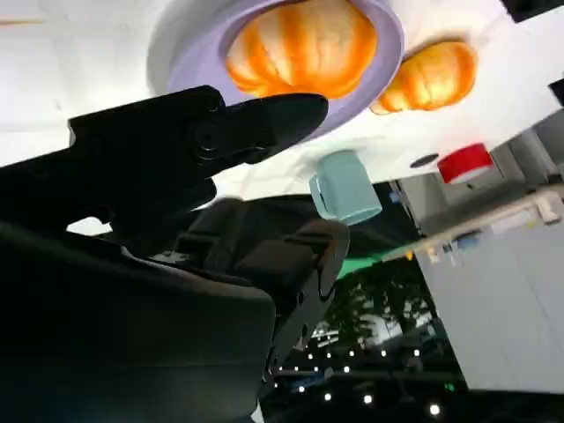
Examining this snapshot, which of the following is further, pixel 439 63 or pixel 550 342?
pixel 550 342

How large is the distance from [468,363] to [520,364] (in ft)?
1.372

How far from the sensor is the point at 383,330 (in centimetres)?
424.5

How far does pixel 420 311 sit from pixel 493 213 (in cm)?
241.4

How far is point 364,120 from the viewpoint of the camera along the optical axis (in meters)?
0.425

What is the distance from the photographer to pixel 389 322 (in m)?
4.147

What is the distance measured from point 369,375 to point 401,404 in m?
0.506

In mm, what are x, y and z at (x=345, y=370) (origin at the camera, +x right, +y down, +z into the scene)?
(871, 2180, 4811)

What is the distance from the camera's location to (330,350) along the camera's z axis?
493.8 centimetres

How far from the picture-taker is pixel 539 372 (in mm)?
2086

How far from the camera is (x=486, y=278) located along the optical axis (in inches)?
87.74

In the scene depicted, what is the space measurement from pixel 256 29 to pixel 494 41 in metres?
0.269

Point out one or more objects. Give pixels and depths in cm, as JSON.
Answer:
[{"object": "lavender plate", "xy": [191, 61], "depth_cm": 22.9}, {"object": "orange-and-white striped bread", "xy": [304, 47], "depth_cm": 21.3}, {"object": "teal mug", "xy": [345, 186], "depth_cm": 48.5}]

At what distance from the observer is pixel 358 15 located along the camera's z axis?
21.6cm

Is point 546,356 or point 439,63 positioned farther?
point 546,356

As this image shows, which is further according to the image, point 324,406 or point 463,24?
point 324,406

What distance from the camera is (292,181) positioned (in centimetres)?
55.8

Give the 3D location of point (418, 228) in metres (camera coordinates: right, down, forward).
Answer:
(0.476, 0.048, 1.214)
